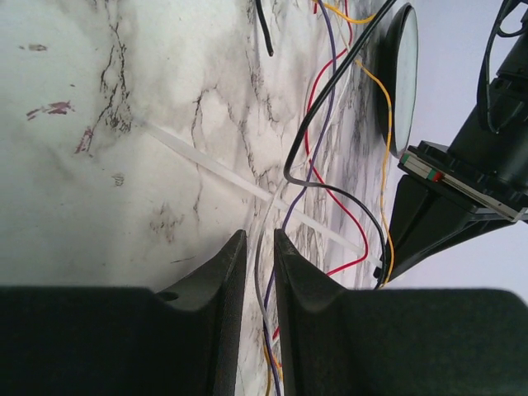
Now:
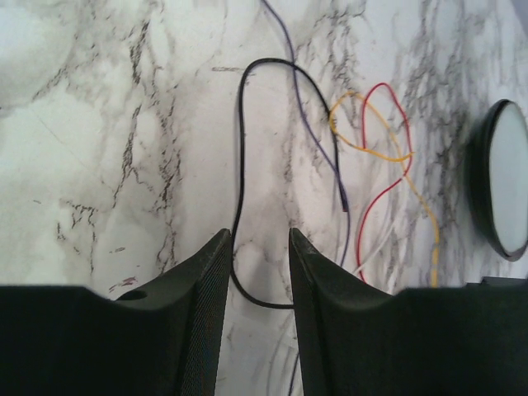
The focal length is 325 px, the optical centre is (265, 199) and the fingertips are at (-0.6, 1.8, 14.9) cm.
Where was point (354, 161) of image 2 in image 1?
[305, 23]
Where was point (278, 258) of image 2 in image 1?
[240, 118]
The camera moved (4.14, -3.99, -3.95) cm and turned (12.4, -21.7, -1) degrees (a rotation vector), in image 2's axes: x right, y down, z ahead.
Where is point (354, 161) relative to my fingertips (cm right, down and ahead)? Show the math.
Same point in image 1: (305, 23)
Lens distortion: small
With the camera's turn undone = (305, 23) rotated by (-12.4, 21.7, 1) degrees = (436, 92)
Shift in x = 436 - 354 = 82 px
Pixels from centre = 436 - 265 = 171 px
Depth = (focal length * move right - pixels from centre * move ahead) / shift = (325 * 4.14 - 171 * (-3.95)) / 82 = (1345.5 - (-675.45)) / 82 = 2020.95 / 82 = 24.6 cm
Right of the camera = (x - centre x) * depth / focal length = (354 - 265) * 24.6 / 325 = 6.7 cm
Down from the camera = (y - centre y) * depth / focal length = (161 - 199) * 24.6 / 325 = -2.9 cm
From the fingertips = (right, down, depth) - fingertips = (6.7, -2.9, 24.6) - (-0.6, 1.8, 14.9) = (7.3, -4.7, 9.7) cm
Is that point where the fingertips would close? no
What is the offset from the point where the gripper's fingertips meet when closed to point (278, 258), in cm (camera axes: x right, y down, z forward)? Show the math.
Same point in image 1: (240, 118)
Lens distortion: small
With the camera's turn undone = (240, 118) rotated by (-12.4, 21.7, 1) degrees = (366, 190)
Shift in x = 366 - 278 = 88 px
Pixels from centre = 366 - 265 = 101 px
Depth = (focal length * move right - pixels from centre * move ahead) / shift = (325 * 4.14 - 101 * (-3.95)) / 88 = (1345.5 - (-398.95)) / 88 = 1744.45 / 88 = 19.8 cm
Right of the camera = (x - centre x) * depth / focal length = (278 - 265) * 19.8 / 325 = 0.8 cm
Down from the camera = (y - centre y) * depth / focal length = (258 - 199) * 19.8 / 325 = 3.6 cm
From the fingertips = (right, down, depth) - fingertips = (0.8, 3.6, 19.8) - (-0.6, 1.8, 14.9) = (1.4, 1.8, 4.9) cm
Is that point where the fingertips would close? no
